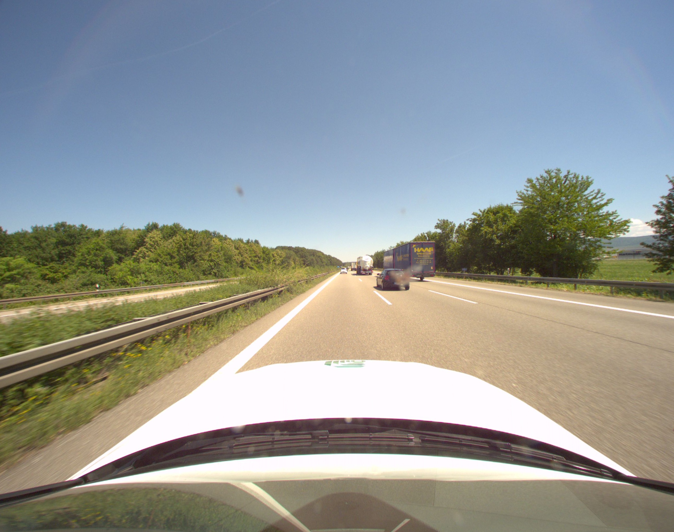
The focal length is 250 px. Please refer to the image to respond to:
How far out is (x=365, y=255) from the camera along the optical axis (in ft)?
158

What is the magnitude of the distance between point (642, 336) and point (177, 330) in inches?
385

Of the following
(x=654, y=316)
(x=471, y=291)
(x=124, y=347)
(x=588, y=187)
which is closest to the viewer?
(x=124, y=347)

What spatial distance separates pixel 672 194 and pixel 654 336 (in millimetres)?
14876

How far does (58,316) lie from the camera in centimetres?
318

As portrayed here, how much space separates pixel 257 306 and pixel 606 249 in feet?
84.5

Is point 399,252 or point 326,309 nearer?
point 326,309

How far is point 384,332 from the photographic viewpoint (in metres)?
5.81

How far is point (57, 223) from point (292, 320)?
323 feet

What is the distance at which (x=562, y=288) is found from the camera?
15.2m

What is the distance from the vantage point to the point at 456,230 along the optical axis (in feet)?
145

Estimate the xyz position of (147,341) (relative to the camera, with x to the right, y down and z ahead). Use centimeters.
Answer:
(-345, 135, 448)

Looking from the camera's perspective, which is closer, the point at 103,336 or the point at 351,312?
the point at 103,336

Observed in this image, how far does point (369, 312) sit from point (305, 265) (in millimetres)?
12802

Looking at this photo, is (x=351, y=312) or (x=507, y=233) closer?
(x=351, y=312)

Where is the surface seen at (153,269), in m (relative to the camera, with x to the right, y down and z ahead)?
(-25.58, 0.66, 34.31)

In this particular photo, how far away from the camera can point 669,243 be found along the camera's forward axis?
13449mm

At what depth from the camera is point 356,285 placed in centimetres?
2127

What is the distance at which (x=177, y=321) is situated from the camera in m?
4.94

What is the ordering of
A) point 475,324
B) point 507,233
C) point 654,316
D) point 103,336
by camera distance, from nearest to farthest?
point 103,336 < point 475,324 < point 654,316 < point 507,233

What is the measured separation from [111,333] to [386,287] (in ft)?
44.3

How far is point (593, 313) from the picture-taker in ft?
25.3

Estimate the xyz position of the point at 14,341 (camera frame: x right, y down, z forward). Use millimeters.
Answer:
(-3486, 815, 2690)
